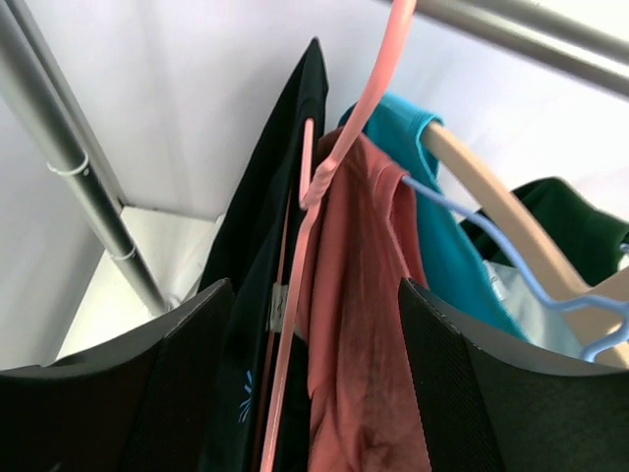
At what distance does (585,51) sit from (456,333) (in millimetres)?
62

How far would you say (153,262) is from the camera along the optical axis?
0.600 m

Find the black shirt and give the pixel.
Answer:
(269, 226)

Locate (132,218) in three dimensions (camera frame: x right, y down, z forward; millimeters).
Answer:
(-305, -33, 628)

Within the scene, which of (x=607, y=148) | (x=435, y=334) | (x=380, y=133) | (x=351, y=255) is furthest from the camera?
(x=607, y=148)

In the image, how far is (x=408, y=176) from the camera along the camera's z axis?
0.758ft

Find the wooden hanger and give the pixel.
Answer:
(495,202)

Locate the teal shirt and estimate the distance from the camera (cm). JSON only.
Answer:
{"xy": [443, 247], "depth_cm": 22.3}

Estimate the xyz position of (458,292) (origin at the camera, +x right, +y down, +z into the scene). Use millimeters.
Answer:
(79, 30, 215)

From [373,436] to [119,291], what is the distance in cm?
42.3

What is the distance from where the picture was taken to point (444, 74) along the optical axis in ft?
1.208

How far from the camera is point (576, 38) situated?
6.9 cm

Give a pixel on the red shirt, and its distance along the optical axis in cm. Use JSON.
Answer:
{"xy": [368, 296], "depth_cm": 30.0}

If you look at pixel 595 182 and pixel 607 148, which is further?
pixel 595 182

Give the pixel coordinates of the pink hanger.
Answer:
(334,162)

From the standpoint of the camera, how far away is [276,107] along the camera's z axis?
0.348 m

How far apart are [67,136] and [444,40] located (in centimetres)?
30.6

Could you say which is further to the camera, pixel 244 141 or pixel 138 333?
pixel 244 141

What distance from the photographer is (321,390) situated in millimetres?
460

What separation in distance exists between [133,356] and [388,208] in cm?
18.2

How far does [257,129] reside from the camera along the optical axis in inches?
18.11

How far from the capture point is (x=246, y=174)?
0.405 meters
